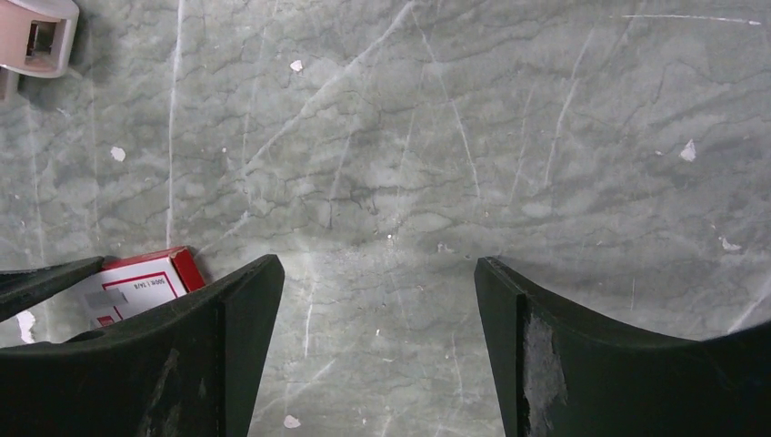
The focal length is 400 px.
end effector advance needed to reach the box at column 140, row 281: 1.4 centimetres.
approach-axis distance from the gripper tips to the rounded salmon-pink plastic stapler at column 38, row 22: 6.1 centimetres.
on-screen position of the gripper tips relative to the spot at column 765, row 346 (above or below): Above.
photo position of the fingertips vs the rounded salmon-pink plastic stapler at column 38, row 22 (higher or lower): Lower.
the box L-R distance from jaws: Left by 11.4 centimetres.
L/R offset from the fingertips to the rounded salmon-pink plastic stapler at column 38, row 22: Left by 12.1 centimetres.
